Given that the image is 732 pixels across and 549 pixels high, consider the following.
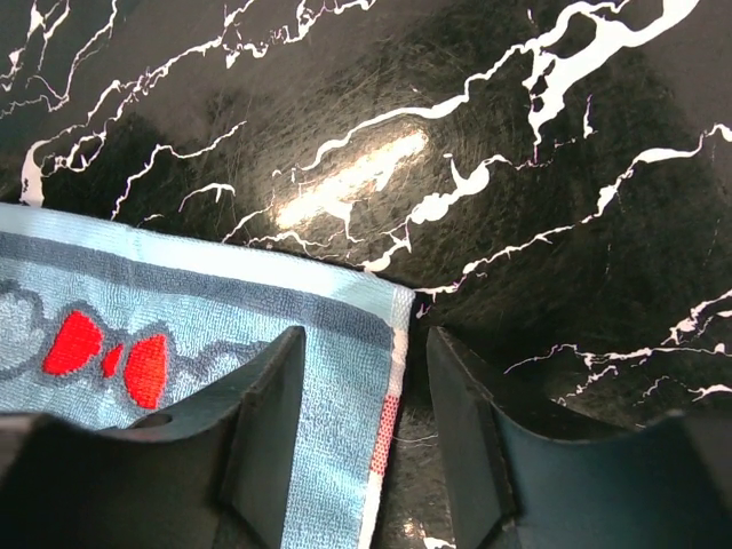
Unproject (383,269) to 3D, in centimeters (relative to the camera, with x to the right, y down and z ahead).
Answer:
(0.5, -0.3, 15.5)

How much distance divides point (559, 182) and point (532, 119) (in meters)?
0.021

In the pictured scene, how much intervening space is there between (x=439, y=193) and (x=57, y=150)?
0.171 meters

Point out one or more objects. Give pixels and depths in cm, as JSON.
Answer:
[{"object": "towel", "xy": [229, 309], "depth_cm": 16.8}]

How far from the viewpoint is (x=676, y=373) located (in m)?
0.131

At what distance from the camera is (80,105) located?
0.189 metres

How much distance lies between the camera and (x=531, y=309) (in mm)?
142

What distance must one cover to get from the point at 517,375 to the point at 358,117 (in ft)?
0.330

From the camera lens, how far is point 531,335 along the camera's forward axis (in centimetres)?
14.3

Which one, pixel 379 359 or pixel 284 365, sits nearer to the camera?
pixel 284 365

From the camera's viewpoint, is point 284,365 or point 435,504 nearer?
point 284,365

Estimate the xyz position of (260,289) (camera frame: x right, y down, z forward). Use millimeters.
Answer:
(-41, 4, 167)

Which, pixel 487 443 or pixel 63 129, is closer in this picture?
pixel 487 443

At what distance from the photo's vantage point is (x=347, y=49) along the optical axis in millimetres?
149

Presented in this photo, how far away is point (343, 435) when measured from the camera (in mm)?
161

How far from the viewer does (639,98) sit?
4.91 inches

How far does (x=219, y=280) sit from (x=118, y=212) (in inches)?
2.35

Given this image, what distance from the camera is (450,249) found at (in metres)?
0.147
